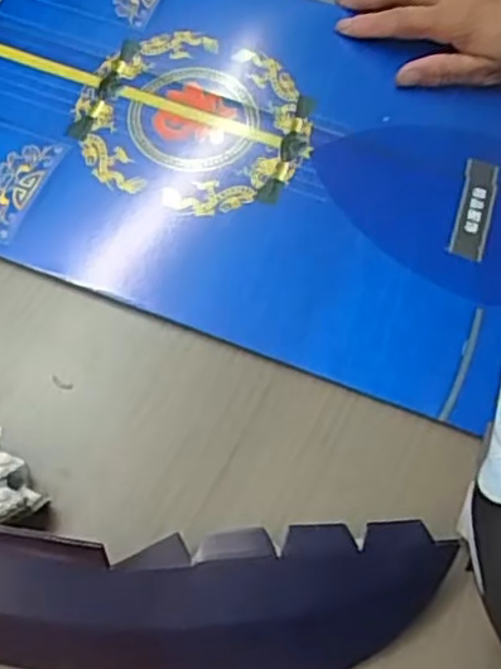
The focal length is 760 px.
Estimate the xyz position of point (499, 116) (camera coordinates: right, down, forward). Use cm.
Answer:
(16.3, -14.4, 50.3)

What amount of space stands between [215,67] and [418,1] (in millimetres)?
144

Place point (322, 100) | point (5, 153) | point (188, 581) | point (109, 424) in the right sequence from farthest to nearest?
1. point (322, 100)
2. point (5, 153)
3. point (109, 424)
4. point (188, 581)

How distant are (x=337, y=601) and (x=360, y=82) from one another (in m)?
0.33

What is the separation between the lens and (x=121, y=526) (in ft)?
1.21

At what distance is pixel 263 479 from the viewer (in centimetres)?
38.6

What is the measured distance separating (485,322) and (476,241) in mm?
55

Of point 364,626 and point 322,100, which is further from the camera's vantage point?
point 322,100

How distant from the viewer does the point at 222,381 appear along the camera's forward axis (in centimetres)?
40.2

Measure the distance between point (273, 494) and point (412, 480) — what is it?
69mm

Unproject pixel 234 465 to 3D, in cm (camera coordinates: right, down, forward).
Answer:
(-0.9, 6.3, 38.6)

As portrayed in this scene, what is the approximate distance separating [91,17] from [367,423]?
1.095 feet

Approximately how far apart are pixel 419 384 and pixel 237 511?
116mm

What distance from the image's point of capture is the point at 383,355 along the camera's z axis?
1.363 ft

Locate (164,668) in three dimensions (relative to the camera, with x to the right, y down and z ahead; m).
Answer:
(-0.036, 0.138, 0.335)

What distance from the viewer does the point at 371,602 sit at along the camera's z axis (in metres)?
0.35

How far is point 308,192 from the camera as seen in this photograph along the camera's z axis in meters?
0.46

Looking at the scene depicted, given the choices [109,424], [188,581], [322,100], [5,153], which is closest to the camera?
[188,581]

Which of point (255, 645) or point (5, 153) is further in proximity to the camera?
point (5, 153)

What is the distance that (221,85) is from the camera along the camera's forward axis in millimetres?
494

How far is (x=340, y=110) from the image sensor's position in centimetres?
49.0

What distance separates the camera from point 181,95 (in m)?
0.48
